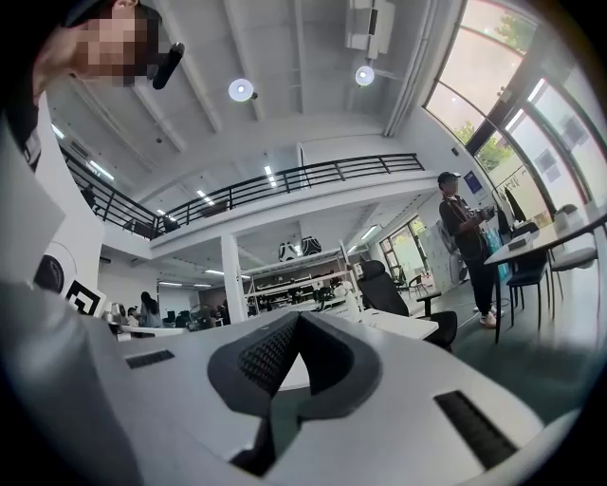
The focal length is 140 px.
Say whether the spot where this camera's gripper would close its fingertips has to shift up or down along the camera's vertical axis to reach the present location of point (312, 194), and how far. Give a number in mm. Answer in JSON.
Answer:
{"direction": "up", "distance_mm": 926}

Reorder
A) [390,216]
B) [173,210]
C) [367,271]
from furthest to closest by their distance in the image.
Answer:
1. [390,216]
2. [173,210]
3. [367,271]

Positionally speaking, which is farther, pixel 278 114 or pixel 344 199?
pixel 278 114

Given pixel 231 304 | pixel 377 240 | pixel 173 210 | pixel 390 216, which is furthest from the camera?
pixel 377 240

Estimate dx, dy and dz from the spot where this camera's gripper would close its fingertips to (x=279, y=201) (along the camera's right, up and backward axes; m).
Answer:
(-0.433, 0.778, -2.479)

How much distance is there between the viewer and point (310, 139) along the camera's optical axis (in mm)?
3550

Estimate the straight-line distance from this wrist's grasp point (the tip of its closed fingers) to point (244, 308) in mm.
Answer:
2630

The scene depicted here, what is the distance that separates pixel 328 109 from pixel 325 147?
5.233 ft

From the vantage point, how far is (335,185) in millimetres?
2639

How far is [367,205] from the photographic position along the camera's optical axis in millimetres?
3461

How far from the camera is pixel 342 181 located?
2855 millimetres

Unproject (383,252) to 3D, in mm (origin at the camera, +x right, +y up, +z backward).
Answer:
(3573, -503, -5829)

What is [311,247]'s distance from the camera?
259.2 centimetres

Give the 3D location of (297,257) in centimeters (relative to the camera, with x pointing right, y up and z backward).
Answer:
(-10.1, -30.7, -255.3)

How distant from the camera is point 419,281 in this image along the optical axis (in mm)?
3614

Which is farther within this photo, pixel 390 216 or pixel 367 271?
pixel 390 216

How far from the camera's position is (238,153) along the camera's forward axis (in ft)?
11.728

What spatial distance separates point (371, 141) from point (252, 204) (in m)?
3.924

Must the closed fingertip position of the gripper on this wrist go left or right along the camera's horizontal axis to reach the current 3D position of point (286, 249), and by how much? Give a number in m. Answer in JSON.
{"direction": "left", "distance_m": 0.291}

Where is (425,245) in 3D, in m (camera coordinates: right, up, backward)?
(3.533, -0.136, -3.387)

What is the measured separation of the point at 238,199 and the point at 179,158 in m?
3.448

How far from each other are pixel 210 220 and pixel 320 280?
2.426 meters

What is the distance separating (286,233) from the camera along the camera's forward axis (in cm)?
384.7

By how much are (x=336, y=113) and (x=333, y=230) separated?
394.8 cm

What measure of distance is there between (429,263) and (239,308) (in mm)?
4860

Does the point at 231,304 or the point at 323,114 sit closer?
the point at 231,304

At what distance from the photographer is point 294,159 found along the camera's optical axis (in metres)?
5.369
